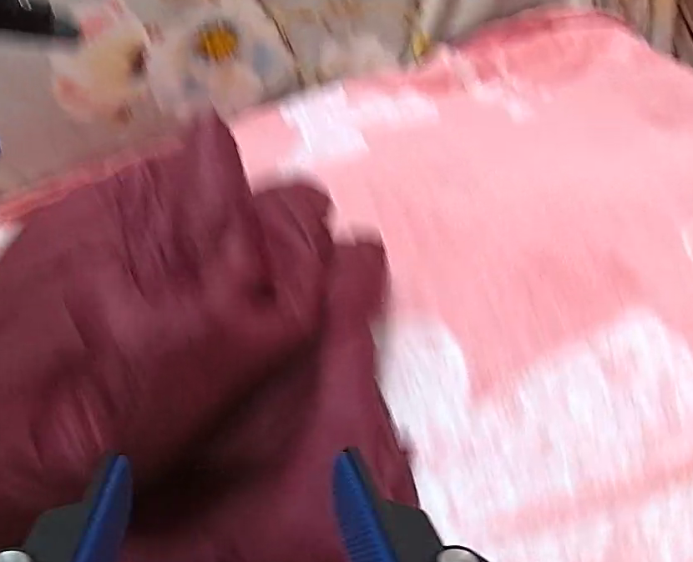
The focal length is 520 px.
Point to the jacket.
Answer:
(142, 343)

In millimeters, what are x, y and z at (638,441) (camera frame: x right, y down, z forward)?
(130, 63, 190)

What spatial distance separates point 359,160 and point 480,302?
0.301 metres

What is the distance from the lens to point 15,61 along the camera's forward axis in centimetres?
62.7

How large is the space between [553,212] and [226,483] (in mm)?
297

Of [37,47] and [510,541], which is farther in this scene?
[37,47]

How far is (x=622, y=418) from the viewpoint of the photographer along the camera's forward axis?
0.203 m

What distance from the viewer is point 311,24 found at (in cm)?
75.2

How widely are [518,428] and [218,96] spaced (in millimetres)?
727

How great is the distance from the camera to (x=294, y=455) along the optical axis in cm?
19.9

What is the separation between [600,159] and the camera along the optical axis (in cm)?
42.2

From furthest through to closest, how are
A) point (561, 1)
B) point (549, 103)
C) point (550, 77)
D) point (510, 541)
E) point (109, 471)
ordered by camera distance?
point (561, 1), point (550, 77), point (549, 103), point (510, 541), point (109, 471)

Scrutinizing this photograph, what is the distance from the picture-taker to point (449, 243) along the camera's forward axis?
363 millimetres

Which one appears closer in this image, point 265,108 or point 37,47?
point 37,47

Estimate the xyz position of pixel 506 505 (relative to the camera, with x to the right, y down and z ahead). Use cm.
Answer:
(6.7, 8.6, 18.6)

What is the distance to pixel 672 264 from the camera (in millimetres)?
275

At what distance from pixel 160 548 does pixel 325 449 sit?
0.076m

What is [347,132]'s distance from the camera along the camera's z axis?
0.647 meters
